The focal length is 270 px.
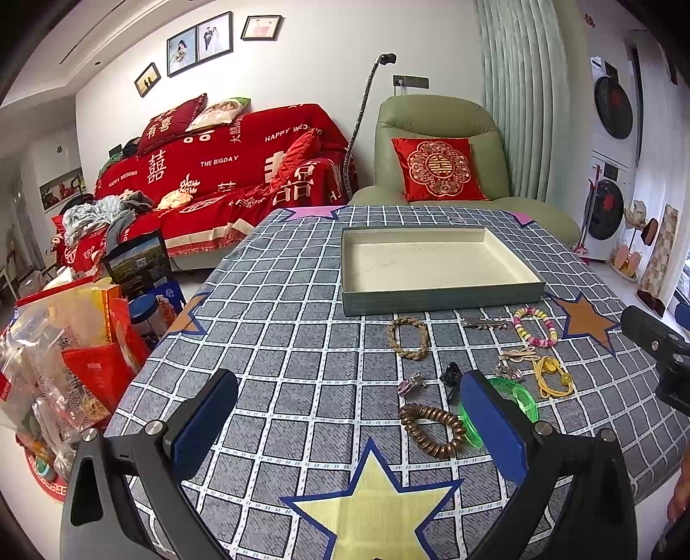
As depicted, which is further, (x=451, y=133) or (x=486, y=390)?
(x=451, y=133)

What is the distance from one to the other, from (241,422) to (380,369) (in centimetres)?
14.4

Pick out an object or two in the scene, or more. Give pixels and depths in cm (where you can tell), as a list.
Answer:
- green bangle [515,390]
- red sofa [224,172]: 153.2 cm
- braided bracelet [408,338]
- brown coil bracelet [434,429]
- empty shallow green tray [440,297]: 30.8 cm
- green armchair [440,118]: 117.7 cm

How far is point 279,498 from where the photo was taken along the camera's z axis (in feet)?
0.498

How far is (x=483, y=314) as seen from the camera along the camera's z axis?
0.307 meters

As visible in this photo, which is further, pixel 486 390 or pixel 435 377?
pixel 435 377

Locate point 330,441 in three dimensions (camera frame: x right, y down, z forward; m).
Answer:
(-0.014, 0.120, 0.194)

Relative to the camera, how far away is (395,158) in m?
1.218

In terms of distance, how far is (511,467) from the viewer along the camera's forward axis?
5.7cm

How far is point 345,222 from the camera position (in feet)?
1.940

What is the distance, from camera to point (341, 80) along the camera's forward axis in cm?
143.1

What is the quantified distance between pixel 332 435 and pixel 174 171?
214.0cm

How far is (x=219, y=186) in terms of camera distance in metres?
1.550

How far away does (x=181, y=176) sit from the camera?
5.070 feet

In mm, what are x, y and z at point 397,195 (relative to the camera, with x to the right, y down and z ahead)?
(214, -433, 1086)

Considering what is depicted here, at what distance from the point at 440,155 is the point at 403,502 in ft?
4.383

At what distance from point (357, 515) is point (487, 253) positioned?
1.521 ft

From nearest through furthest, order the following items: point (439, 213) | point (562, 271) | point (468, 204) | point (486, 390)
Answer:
1. point (486, 390)
2. point (562, 271)
3. point (439, 213)
4. point (468, 204)
